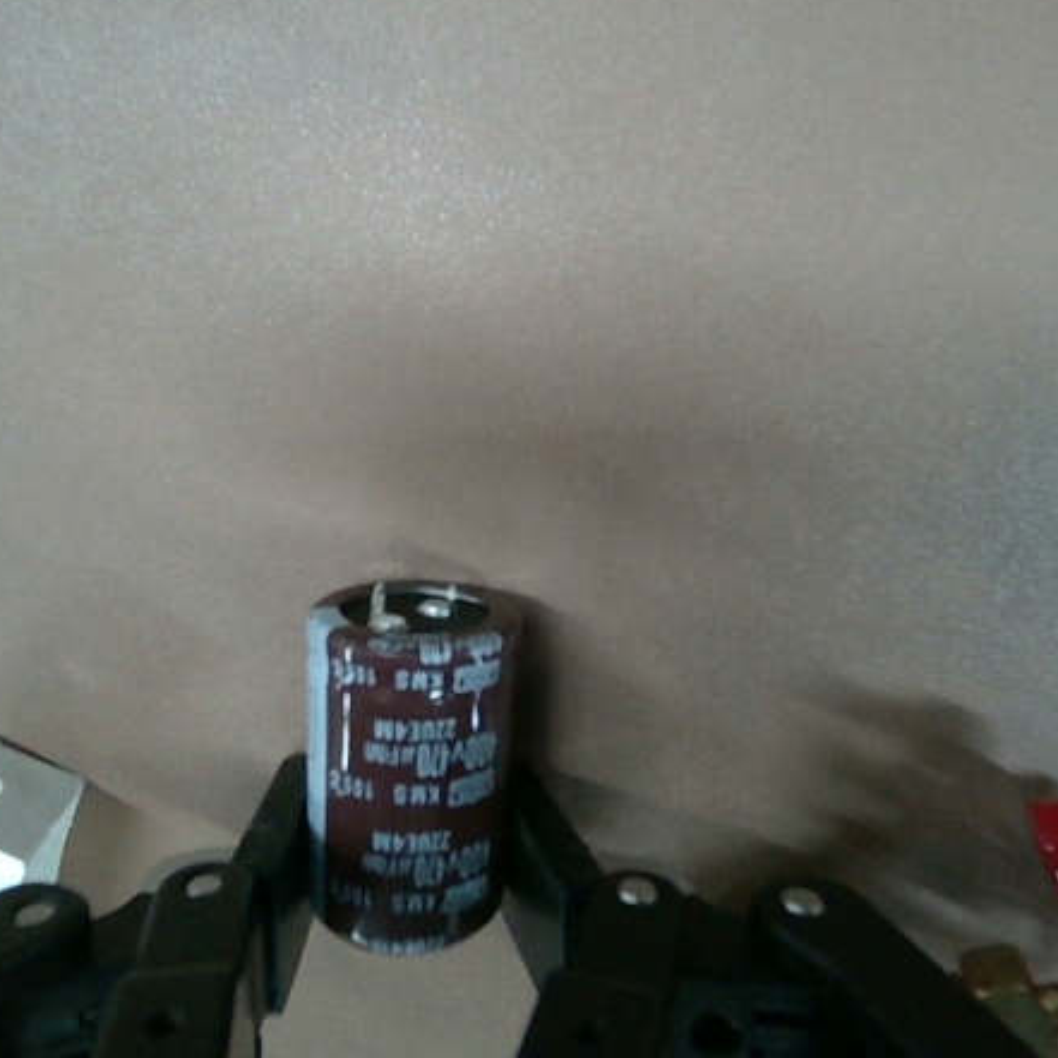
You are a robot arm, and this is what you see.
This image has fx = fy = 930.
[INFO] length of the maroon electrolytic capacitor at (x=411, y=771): 0.052 metres
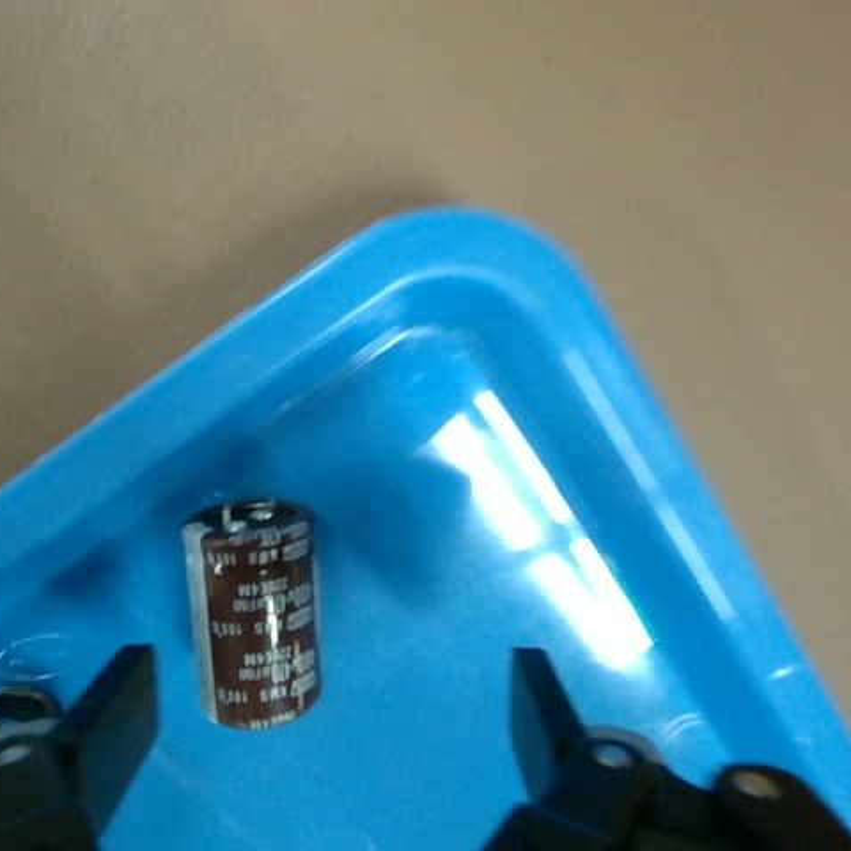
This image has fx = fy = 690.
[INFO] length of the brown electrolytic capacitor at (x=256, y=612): 0.050 metres
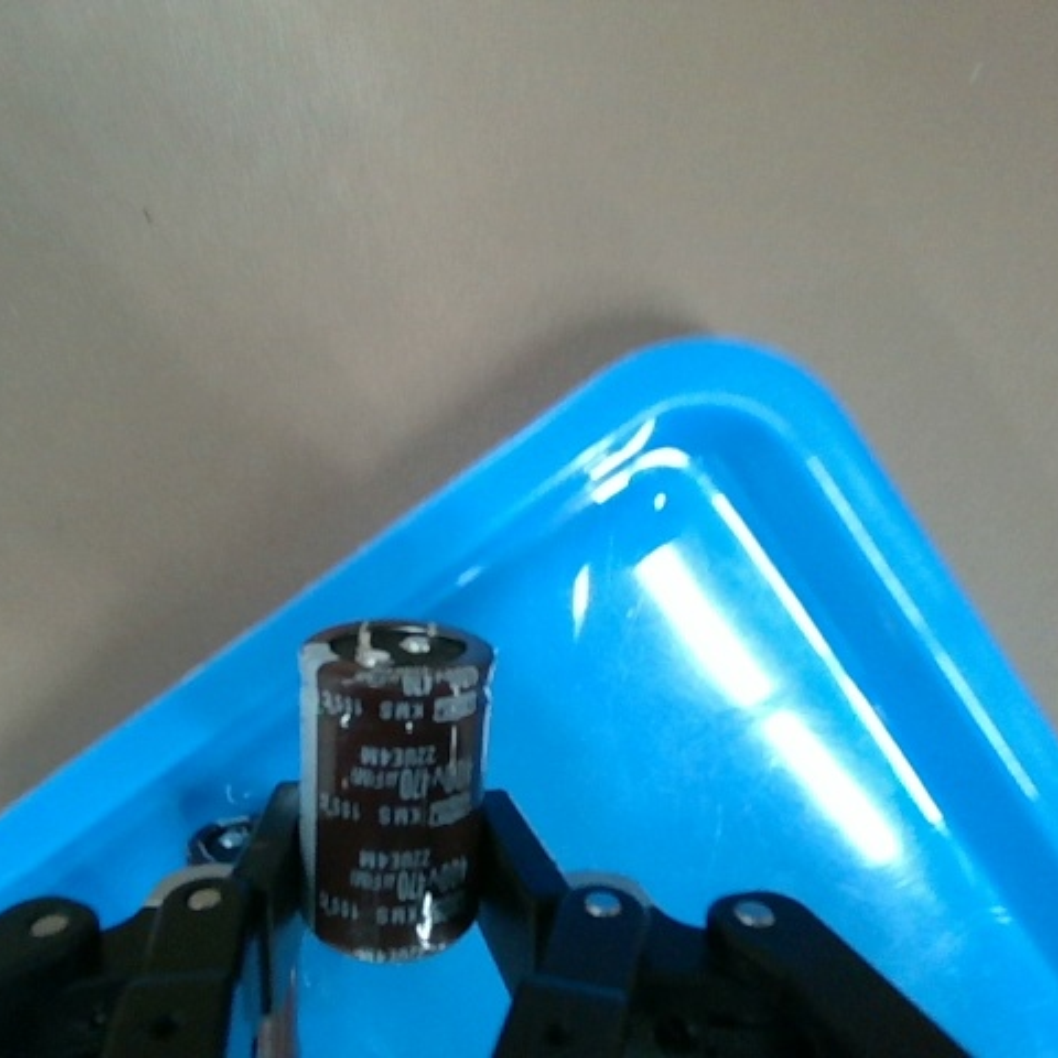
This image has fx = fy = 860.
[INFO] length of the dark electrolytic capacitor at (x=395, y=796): 0.052 metres
